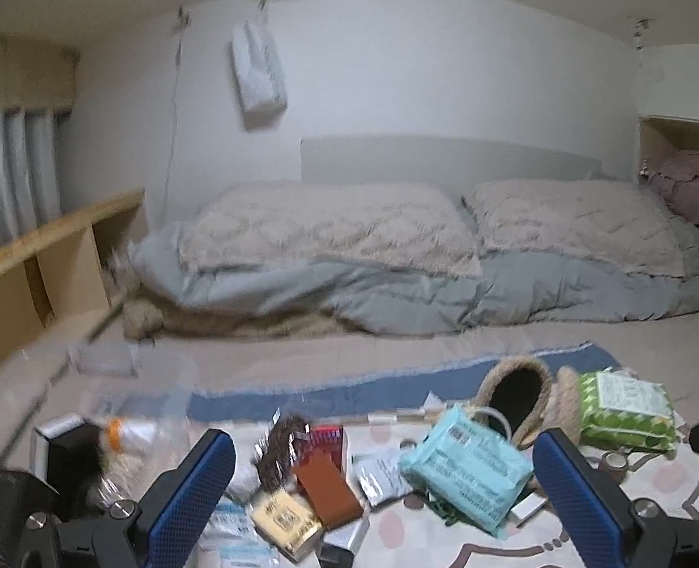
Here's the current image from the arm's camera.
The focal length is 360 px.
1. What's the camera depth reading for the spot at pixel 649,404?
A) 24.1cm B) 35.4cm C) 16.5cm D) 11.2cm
B)
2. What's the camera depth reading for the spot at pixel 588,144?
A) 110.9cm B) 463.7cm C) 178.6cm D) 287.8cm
A)
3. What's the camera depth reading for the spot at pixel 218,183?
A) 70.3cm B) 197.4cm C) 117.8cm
C)
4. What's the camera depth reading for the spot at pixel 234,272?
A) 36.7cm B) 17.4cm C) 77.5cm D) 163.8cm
C)
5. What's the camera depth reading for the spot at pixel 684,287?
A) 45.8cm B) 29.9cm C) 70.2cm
C)
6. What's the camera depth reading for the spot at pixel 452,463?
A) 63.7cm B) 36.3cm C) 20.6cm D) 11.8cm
B)
